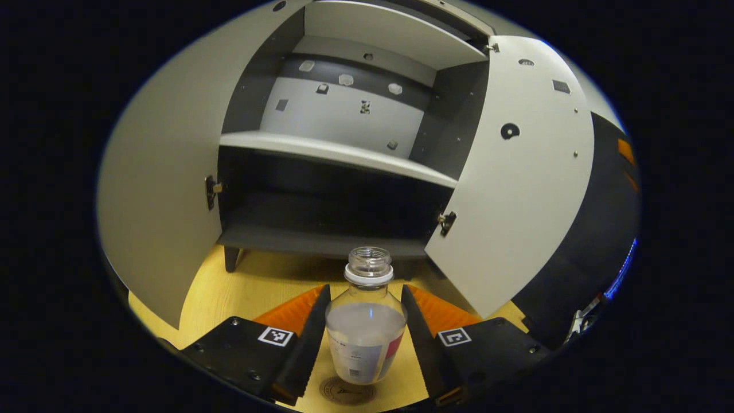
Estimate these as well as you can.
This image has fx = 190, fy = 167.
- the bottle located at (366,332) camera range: 9.0 cm
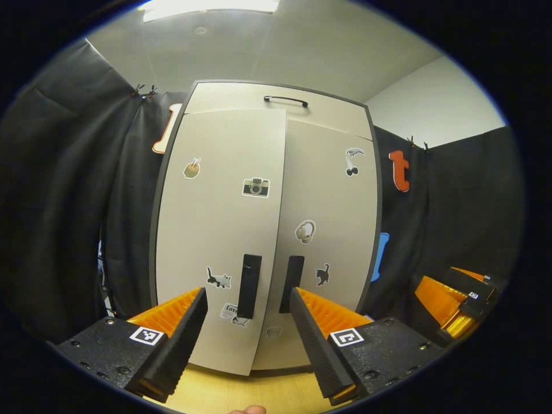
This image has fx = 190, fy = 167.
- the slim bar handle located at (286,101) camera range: 37.6 cm
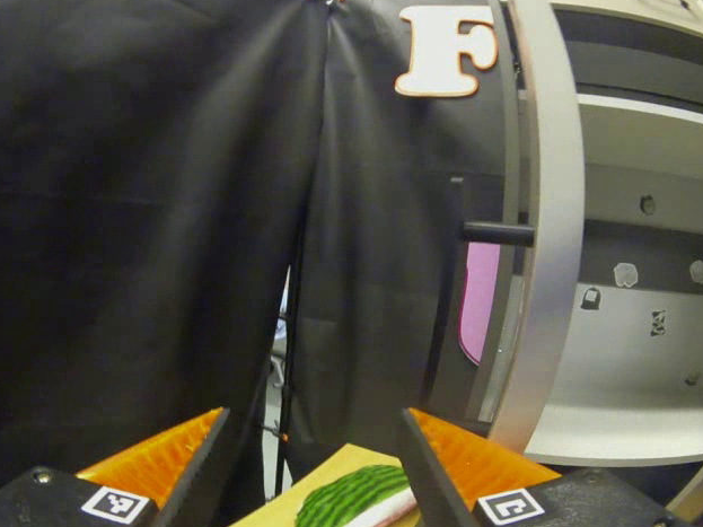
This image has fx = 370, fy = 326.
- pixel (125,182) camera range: 36.8 cm
